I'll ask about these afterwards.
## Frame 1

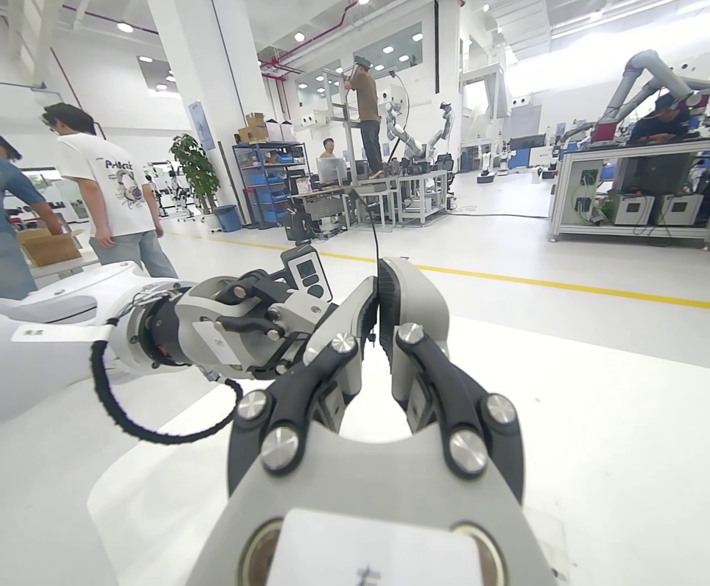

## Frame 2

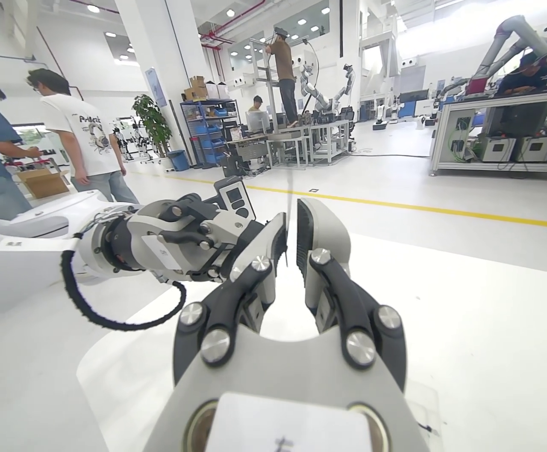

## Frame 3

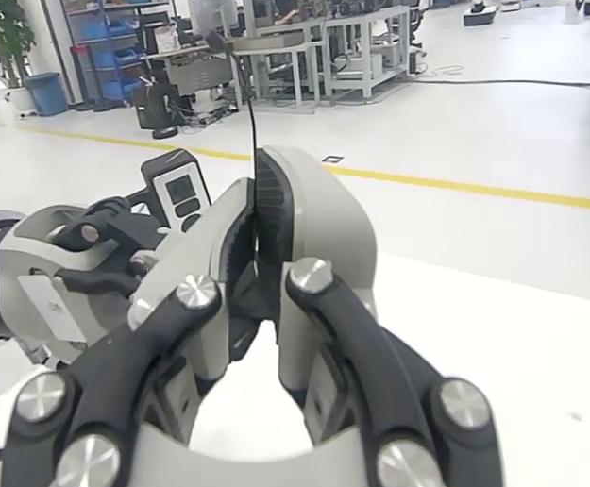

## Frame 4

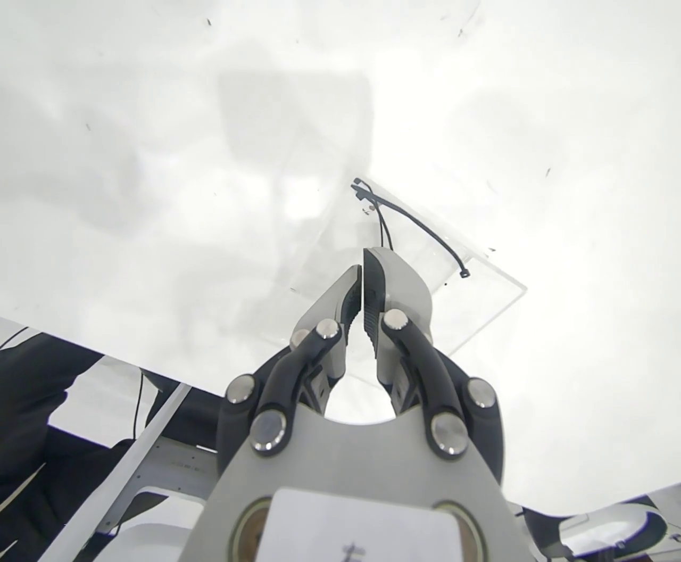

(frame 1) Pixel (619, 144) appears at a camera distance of 2.45m.
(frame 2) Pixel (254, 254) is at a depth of 0.09m.
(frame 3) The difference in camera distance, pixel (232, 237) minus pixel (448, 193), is -2.20m.
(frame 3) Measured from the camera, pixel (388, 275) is 0.63m away.
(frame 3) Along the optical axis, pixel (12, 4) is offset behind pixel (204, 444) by 3.63m.
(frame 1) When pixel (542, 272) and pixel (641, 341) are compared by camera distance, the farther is pixel (542, 272).
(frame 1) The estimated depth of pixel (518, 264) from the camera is 2.40m.
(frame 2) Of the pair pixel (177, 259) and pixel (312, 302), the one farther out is pixel (177, 259).
